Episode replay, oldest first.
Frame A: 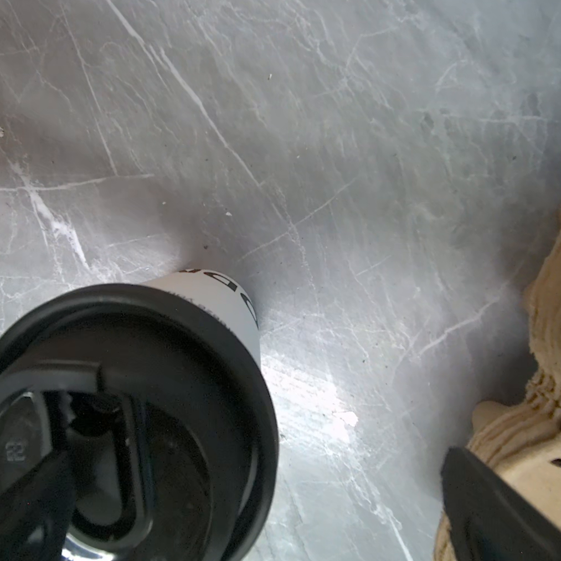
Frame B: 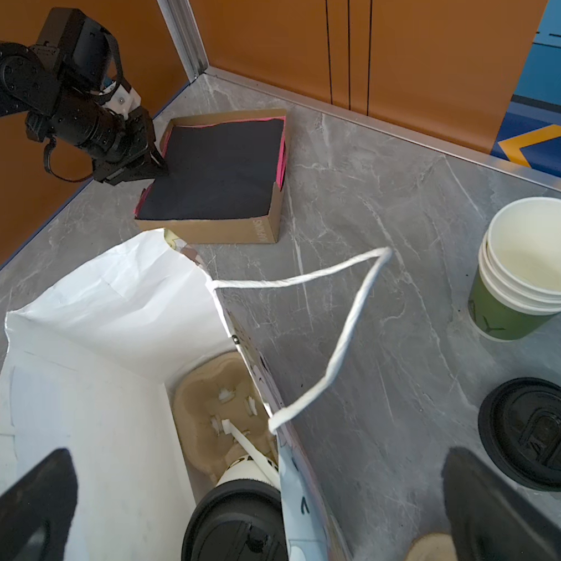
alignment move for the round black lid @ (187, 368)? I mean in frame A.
Left: 1.9 centimetres, up: 2.3 centimetres.
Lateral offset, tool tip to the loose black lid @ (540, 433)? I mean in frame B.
Right: 24.8 centimetres.
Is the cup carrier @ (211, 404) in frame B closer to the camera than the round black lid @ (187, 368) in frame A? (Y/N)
N.
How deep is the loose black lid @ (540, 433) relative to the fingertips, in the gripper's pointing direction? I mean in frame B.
About 17.0 centimetres.
